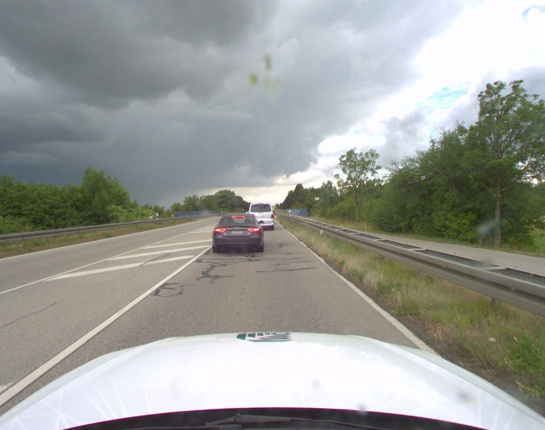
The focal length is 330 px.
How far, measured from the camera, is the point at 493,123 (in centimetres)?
1094

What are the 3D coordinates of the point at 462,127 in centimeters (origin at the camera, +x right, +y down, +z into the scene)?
(713, -327, 1266)

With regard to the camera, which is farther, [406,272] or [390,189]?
[390,189]

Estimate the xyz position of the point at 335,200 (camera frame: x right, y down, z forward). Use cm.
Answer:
(761, -185, 4074)

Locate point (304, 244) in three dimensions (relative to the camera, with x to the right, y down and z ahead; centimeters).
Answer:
(133, 122, 1413)

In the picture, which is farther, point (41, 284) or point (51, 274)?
point (51, 274)

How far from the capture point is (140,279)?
7.21 metres

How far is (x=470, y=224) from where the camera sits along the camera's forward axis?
48.5ft

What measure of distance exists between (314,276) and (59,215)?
72.9 ft

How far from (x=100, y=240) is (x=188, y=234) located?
17.2ft

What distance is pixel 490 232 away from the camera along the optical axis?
13.7 meters

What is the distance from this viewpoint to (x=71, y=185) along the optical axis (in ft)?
83.4

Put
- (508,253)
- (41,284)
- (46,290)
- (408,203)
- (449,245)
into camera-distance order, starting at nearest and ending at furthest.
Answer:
(46,290), (41,284), (508,253), (449,245), (408,203)

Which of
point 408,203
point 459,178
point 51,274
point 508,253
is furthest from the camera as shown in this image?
point 408,203

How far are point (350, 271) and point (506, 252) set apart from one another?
21.7ft

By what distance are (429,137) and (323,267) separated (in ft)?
31.8

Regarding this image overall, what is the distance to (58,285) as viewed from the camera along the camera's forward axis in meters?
6.71

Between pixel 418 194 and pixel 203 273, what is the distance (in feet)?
42.1

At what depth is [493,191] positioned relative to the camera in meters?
12.8

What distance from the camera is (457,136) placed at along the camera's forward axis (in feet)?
42.0

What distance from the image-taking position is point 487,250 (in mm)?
11242

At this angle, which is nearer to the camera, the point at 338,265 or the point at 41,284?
the point at 41,284

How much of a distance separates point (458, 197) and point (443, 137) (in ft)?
8.66
